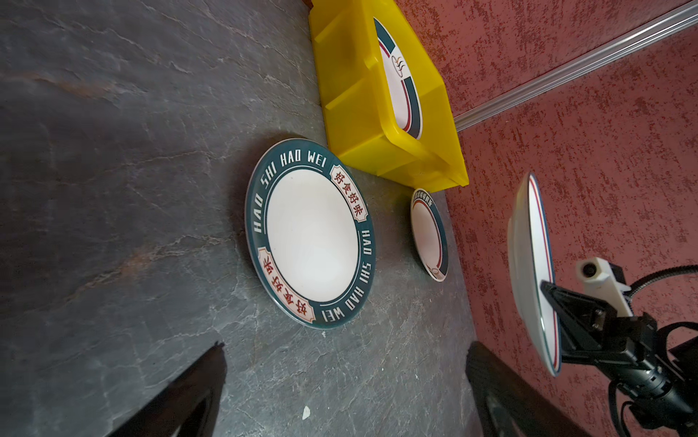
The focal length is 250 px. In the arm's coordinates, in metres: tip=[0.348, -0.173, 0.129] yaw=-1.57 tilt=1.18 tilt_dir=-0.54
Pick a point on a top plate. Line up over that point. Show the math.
Top plate: at (309, 226)
Where the gripper would land: (206, 350)
Error right in the picture ≈ 0.076 m
Error up in the picture ≈ 0.108 m
Picture right, in the arm's axes = (cos(yaw), sin(yaw)) = (cos(-1.57), sin(-1.57)) = (0.001, -1.000)
Picture up, in the arm's axes = (-sin(yaw), cos(yaw)) = (1.000, 0.001)
Move = error right × picture right + error up × picture up = 0.076 × (0.001, -1.000) + 0.108 × (1.000, 0.001) = (0.108, -0.076) m
New position = tip + move = (0.348, -0.173) + (0.108, -0.076) = (0.456, -0.249) m
Distance to move = √(0.108² + (-0.076)²) = 0.132 m
Lined up already (within 0.02 m)? 0.132 ≥ 0.02, so no
